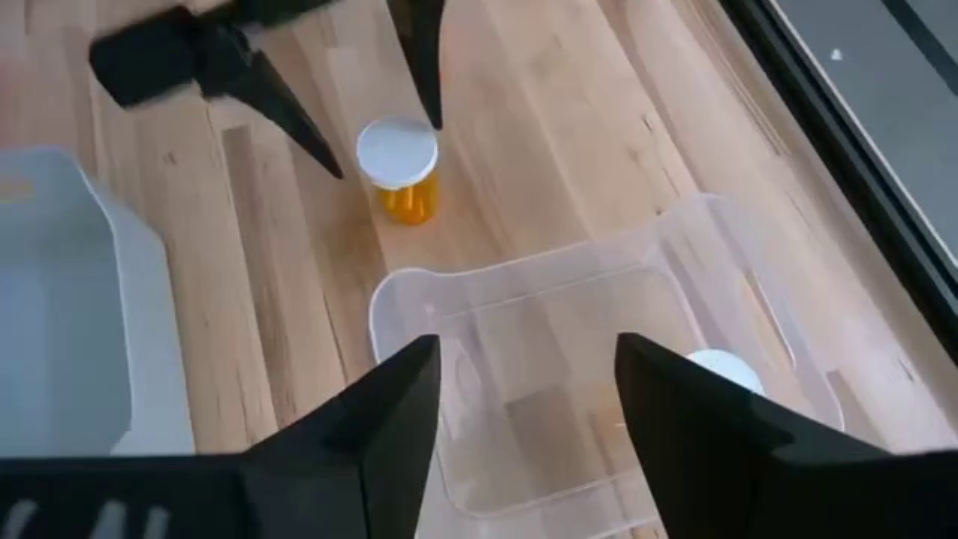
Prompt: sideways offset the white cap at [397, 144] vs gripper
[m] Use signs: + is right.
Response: -0.063

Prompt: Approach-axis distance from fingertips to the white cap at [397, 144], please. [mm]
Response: 181

